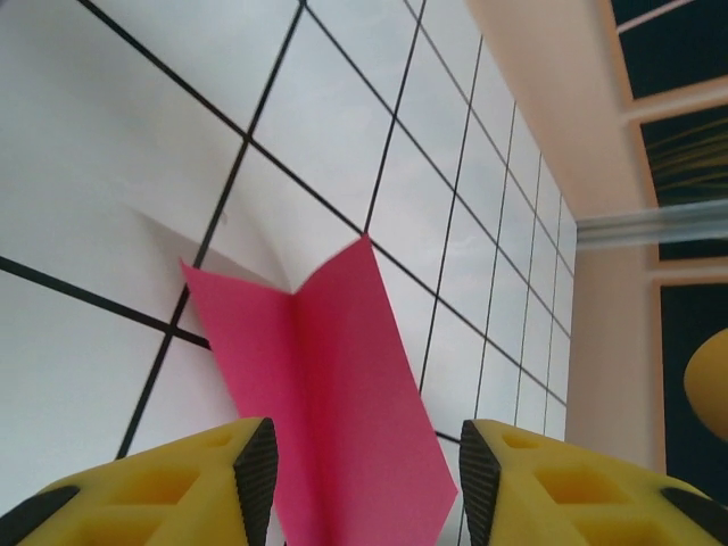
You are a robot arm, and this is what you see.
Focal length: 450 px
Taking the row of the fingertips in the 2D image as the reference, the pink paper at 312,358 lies above it.
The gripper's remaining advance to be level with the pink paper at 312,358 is 4 in.
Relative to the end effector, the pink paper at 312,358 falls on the left.
